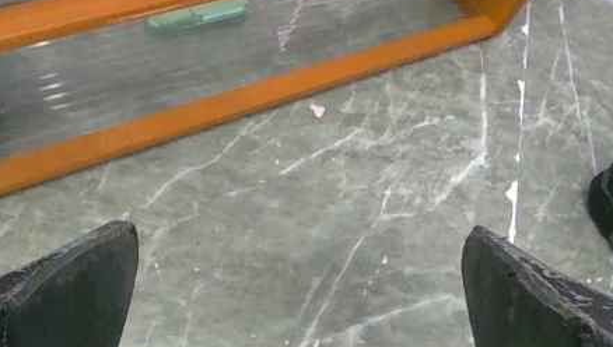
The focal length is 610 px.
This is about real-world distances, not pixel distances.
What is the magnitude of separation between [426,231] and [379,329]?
0.290 feet

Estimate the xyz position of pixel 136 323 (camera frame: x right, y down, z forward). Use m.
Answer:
(-0.109, 0.097, 0.392)

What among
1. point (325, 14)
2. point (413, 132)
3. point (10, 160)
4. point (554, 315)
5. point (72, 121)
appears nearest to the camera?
point (554, 315)

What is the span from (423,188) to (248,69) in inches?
6.82

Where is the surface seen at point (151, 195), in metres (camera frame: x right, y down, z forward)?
(-0.110, 0.015, 0.435)

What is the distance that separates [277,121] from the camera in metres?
0.487

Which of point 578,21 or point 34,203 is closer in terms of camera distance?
point 34,203

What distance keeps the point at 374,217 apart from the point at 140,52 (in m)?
0.226

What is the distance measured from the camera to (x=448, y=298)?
44.8 cm

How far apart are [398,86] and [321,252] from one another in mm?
176

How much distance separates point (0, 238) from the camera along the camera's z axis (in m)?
0.399

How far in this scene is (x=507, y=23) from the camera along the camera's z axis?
1.814 ft

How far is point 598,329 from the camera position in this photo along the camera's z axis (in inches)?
3.19

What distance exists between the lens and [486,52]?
57.4cm

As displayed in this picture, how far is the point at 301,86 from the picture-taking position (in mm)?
479

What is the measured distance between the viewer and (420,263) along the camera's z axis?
0.455m

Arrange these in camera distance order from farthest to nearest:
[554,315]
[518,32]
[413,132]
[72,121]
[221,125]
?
[518,32]
[413,132]
[221,125]
[72,121]
[554,315]

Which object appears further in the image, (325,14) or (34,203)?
(325,14)

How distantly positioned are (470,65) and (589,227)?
7.07 inches

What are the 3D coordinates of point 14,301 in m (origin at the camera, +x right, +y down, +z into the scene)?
(-0.044, 0.020, 0.093)

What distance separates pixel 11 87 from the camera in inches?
17.27

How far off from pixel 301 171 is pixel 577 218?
0.240 m

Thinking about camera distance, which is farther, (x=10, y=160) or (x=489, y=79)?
(x=489, y=79)
